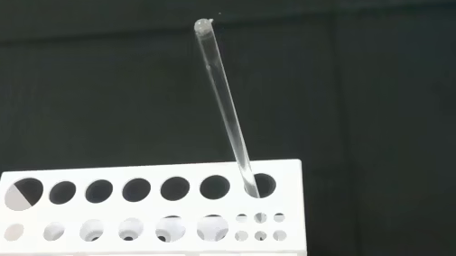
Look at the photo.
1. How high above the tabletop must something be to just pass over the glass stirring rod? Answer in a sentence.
Its top is 9.8 inches up.
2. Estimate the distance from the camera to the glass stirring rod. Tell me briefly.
Looks like 9.5 inches.
